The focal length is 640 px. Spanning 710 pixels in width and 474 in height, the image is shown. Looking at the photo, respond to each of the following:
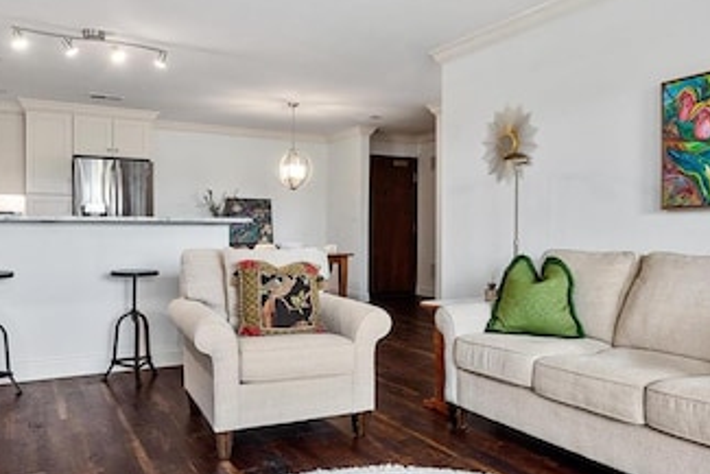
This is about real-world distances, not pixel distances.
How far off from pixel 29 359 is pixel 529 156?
362cm

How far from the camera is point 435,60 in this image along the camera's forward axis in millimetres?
5048

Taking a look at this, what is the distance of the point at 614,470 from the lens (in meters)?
2.59

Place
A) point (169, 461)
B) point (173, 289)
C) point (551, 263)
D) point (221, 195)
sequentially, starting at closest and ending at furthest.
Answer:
point (169, 461), point (551, 263), point (173, 289), point (221, 195)

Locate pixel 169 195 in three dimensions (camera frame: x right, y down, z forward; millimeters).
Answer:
(-2382, -534, 8240)

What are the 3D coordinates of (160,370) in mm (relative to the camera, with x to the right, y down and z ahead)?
(-1420, 977, 4686)

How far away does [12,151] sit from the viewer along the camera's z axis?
23.3 feet

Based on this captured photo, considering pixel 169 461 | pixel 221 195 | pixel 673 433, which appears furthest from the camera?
pixel 221 195

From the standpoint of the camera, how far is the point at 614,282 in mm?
3182

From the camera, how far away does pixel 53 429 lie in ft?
10.9

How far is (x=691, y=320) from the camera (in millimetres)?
2769

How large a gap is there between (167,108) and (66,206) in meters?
1.57

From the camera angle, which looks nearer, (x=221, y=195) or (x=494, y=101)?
(x=494, y=101)

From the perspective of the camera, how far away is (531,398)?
2.84 meters

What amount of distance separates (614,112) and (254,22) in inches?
94.6

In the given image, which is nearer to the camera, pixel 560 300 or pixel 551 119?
pixel 560 300

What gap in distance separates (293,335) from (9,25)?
120 inches

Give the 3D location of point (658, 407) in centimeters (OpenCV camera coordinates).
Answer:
(110, 62, 227)

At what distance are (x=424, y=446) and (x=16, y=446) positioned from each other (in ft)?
6.36

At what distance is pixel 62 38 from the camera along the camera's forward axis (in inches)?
184

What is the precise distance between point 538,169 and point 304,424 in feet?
7.03

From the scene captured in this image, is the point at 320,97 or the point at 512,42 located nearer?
the point at 512,42

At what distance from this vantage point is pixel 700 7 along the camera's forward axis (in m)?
3.14
